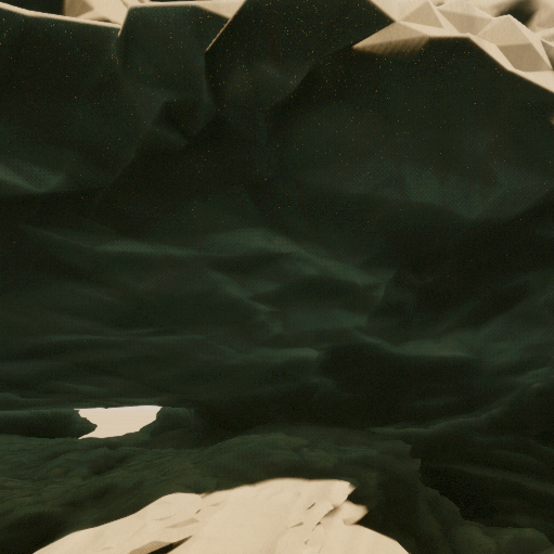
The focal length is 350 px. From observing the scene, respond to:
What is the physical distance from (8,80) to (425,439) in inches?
623

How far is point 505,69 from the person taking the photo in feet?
14.4

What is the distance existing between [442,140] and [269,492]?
5.75 metres

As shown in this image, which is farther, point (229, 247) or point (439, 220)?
point (439, 220)

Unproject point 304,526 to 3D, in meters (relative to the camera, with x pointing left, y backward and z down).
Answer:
(-0.36, -4.74, 3.41)

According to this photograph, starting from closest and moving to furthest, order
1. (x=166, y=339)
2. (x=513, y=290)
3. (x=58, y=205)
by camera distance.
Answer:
(x=58, y=205) < (x=513, y=290) < (x=166, y=339)

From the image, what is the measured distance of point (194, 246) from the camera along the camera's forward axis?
205 inches

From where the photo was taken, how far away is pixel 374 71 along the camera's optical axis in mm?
3862

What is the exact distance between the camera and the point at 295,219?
509 centimetres

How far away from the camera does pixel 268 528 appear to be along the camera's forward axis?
15.1 feet

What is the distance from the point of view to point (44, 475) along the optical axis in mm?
7619

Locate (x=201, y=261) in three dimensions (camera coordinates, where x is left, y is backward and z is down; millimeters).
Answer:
(1250, -5628, -245)

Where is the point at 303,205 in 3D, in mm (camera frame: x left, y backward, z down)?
(-359, -4955, -1016)

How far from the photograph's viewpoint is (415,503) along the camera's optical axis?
21.9 feet

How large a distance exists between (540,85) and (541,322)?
5.04 m

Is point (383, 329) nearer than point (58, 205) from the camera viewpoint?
No

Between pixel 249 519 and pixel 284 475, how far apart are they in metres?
1.24

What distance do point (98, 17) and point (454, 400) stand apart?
13.8 metres

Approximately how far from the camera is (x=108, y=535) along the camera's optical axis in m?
4.52

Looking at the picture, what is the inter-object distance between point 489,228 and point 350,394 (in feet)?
20.0

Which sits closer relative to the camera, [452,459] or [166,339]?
[166,339]

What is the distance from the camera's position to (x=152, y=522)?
448 cm

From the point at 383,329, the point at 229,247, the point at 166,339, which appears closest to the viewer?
the point at 229,247
